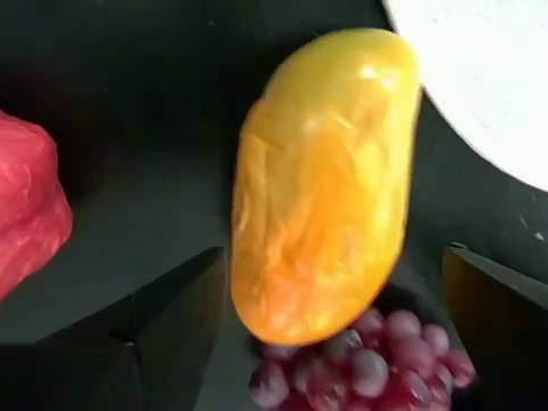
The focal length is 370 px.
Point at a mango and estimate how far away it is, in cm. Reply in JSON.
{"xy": [327, 184], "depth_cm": 11.7}
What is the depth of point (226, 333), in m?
0.194
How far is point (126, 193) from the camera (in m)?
0.156
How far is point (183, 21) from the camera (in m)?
0.136
